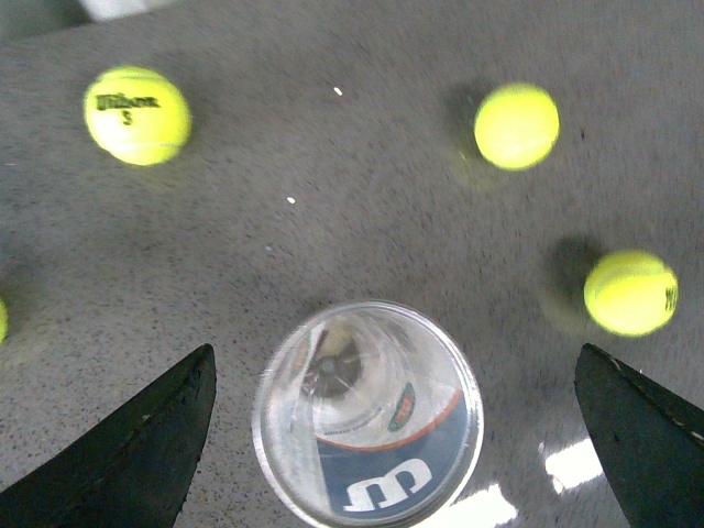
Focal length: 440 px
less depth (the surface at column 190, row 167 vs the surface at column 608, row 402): The surface at column 608, row 402.
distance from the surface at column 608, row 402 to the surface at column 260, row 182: 12.5 inches.
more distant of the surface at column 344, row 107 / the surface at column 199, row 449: The surface at column 344, row 107.
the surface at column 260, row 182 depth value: 14.3 inches.
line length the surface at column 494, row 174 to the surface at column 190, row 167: 10.3 inches.
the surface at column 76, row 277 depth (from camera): 12.9 inches.
